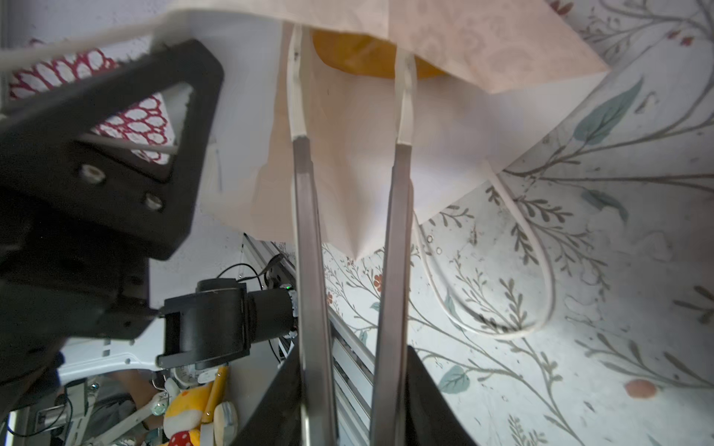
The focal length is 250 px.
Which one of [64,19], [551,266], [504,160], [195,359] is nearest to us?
[551,266]

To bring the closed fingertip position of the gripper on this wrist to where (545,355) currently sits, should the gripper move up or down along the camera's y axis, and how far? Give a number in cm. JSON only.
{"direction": "down", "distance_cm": 2.2}

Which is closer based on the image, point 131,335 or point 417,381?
point 417,381

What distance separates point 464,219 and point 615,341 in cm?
9.3

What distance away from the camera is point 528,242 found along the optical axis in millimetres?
147

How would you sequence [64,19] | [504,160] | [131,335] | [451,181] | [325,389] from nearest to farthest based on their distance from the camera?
[325,389] < [131,335] < [504,160] < [451,181] < [64,19]

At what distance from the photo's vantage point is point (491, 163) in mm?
166

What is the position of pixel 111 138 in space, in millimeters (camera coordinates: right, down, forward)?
(-103, -31, 105)

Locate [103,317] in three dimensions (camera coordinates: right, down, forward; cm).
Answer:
(-9.0, 3.4, 8.9)

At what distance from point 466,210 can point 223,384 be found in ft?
2.33

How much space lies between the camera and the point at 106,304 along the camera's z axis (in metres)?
0.09

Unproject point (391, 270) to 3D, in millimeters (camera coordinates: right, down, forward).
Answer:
(13, 18, 90)

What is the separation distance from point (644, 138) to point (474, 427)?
0.593 ft

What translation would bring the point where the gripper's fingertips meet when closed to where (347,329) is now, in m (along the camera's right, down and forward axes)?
(-0.008, 0.066, 0.183)

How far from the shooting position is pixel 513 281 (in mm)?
152

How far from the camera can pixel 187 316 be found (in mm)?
266

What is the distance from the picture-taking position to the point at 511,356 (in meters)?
0.15

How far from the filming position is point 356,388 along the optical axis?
259mm

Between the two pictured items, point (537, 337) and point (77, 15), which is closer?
point (537, 337)

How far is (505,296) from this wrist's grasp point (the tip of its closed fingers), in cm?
11.3

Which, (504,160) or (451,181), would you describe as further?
(451,181)

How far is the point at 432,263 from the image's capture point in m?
0.20

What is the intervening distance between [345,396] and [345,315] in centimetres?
8.0

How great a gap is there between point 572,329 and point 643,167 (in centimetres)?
8.1

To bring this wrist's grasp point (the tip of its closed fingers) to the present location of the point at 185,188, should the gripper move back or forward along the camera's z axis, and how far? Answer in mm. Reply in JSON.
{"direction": "forward", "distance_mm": 21}

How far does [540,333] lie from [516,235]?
0.174 ft

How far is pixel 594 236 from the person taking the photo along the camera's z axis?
125 millimetres
